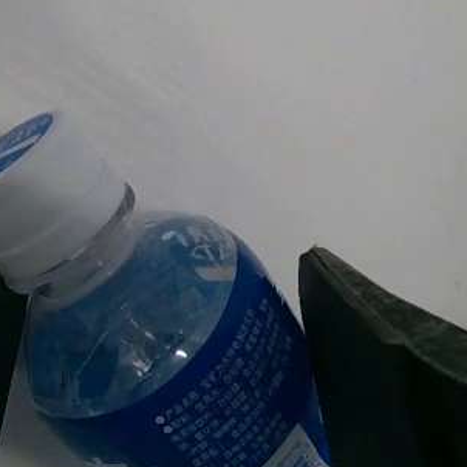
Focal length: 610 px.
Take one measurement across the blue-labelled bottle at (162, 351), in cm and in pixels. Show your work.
Actual size ≈ 5.3 cm
Edges: (46, 422), (274, 285)
Size in the image = √((274 − 46)² + (422 − 285)²) = 266 px
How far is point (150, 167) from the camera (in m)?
0.174
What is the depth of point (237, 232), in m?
0.198
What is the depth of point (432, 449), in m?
0.071
